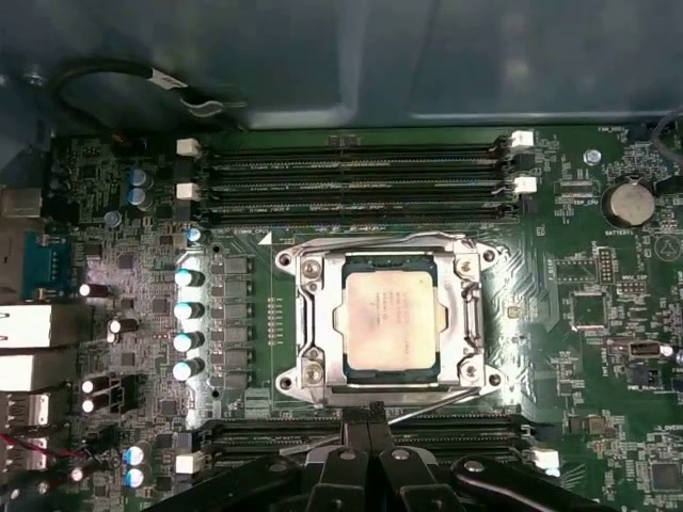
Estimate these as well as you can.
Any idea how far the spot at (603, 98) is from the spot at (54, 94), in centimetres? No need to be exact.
22
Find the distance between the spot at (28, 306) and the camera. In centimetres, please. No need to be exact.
17
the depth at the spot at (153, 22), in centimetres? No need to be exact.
13
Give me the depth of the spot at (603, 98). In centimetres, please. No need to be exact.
18
